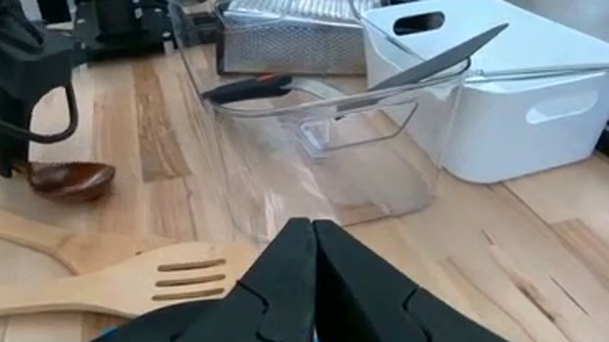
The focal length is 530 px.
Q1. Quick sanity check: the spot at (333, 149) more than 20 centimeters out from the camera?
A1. Yes.

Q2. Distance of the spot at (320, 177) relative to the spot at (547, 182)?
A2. About 17.7 centimeters.

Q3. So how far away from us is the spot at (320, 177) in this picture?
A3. About 36.7 centimeters.

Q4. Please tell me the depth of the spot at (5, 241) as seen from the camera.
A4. About 36.6 centimeters.

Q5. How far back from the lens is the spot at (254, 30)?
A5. About 55.2 centimeters.

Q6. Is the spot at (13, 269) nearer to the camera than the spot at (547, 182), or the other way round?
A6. The spot at (13, 269).

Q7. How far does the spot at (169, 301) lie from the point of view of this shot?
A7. About 30.0 centimeters.

